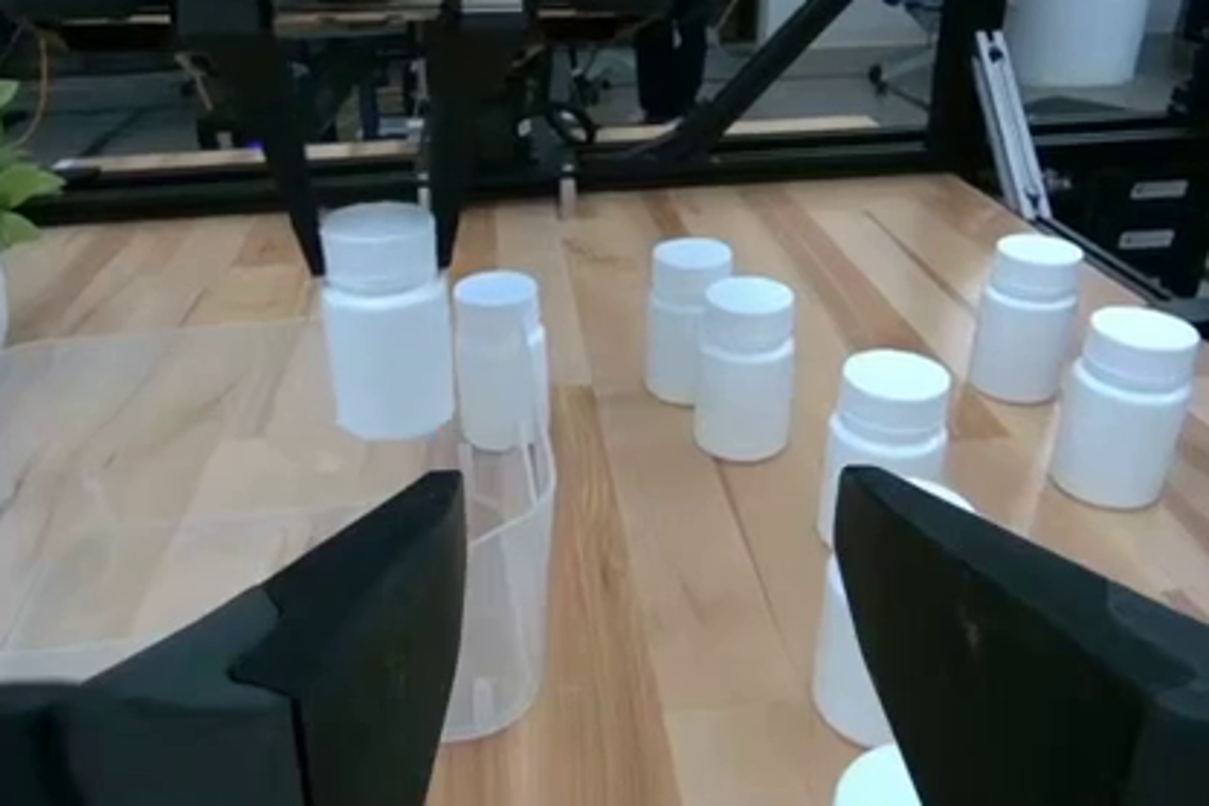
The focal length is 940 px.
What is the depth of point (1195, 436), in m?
0.403
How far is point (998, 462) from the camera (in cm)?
39.0
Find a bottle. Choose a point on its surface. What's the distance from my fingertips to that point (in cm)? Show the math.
Where the fingertips would meet: pixel (662, 511), depth ≈ 11.0 cm
Bottle: pixel (1132, 372), depth ≈ 33.7 cm
Forward = object depth - fingertip depth = 33.7 - 11.0 = 22.7 cm
Right of the fingertips ≈ 19.1 cm
Down from the fingertips ≈ -1.0 cm
Distance = sqrt(forward^2 + right^2 + down^2) = sqrt(22.7^2 + 19.1^2 + (-1.0)^2) = 29.7 cm
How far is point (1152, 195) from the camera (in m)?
0.765
